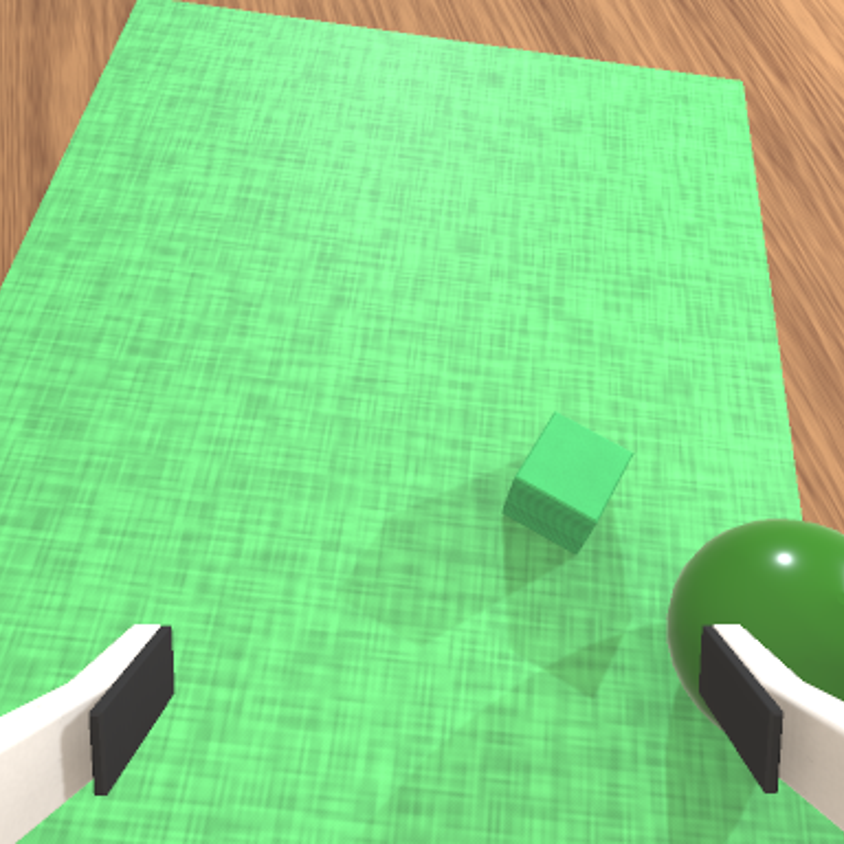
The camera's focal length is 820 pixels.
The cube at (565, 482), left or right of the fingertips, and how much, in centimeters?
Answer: right: 4.1
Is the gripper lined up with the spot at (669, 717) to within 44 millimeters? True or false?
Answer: False
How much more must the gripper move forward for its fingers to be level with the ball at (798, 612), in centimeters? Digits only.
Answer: 5.5
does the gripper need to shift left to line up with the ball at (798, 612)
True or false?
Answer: False
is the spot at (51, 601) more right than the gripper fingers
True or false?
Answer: False
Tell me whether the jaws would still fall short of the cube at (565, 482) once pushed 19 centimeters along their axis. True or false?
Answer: False
